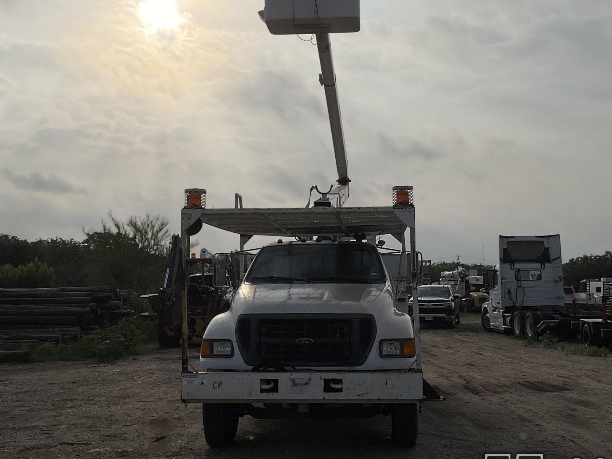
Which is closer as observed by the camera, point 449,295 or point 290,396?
point 290,396

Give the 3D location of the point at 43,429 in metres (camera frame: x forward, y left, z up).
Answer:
(8.17, 3.04, -2.32)

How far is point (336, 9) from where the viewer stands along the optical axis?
993 centimetres

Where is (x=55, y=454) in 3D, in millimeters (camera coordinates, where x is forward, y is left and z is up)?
(6928, 2457, -2215)

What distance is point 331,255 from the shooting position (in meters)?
8.09

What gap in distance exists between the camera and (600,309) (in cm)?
3152

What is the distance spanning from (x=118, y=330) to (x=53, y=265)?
64.5 meters

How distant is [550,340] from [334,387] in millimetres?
14558

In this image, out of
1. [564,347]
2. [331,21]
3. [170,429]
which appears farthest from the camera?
[564,347]

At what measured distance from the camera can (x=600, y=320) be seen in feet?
57.3

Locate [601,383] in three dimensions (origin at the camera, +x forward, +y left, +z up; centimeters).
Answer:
(1147, -500, -260)

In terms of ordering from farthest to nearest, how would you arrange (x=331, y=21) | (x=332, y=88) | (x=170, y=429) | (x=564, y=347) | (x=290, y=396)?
(x=564, y=347) → (x=332, y=88) → (x=331, y=21) → (x=170, y=429) → (x=290, y=396)

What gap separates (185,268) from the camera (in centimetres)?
727

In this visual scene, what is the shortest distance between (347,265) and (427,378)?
494 centimetres

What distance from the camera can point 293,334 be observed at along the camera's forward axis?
6604 mm

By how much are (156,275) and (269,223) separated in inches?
1143

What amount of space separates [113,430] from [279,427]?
1.90 m

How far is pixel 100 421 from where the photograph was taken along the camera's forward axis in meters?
8.63

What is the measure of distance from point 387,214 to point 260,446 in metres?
2.83

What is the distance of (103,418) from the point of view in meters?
8.82

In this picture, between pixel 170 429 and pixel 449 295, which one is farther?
pixel 449 295

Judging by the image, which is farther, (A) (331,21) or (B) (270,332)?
(A) (331,21)

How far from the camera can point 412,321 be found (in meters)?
7.54
